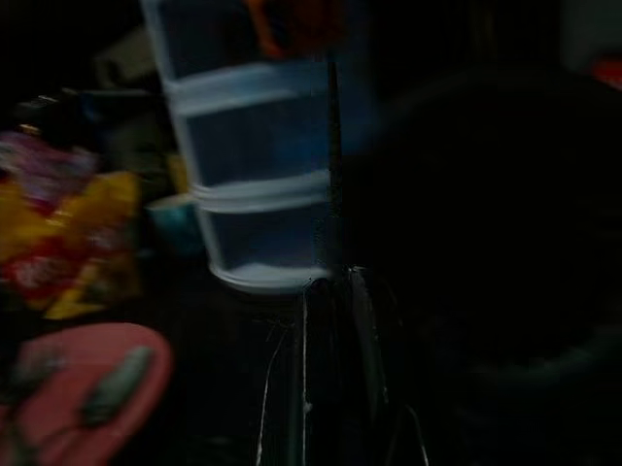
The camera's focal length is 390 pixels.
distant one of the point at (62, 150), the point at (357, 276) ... the point at (62, 150)
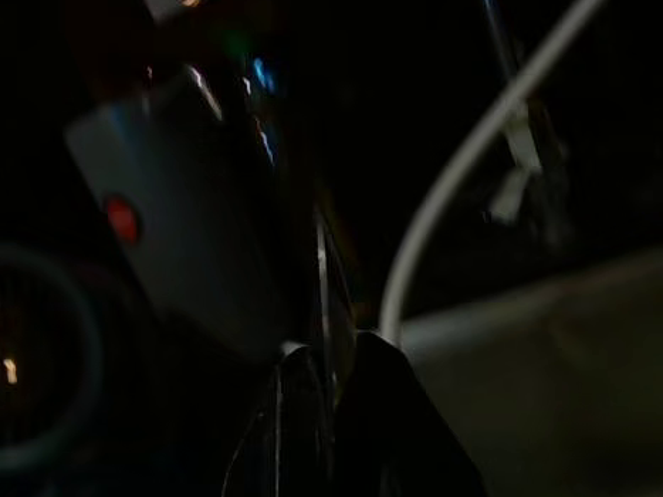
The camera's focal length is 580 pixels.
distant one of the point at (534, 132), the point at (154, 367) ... the point at (534, 132)
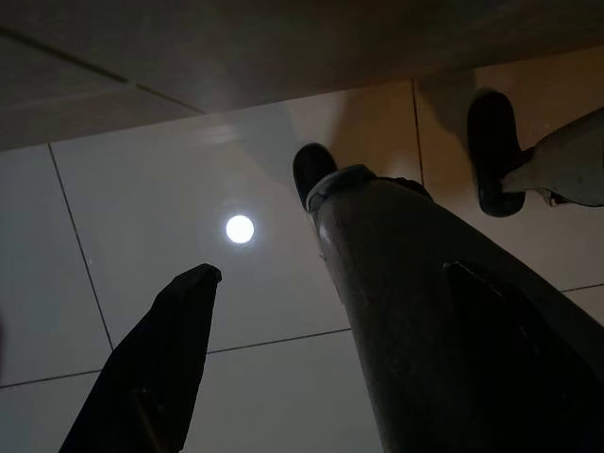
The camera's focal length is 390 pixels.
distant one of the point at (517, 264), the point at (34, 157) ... the point at (34, 157)
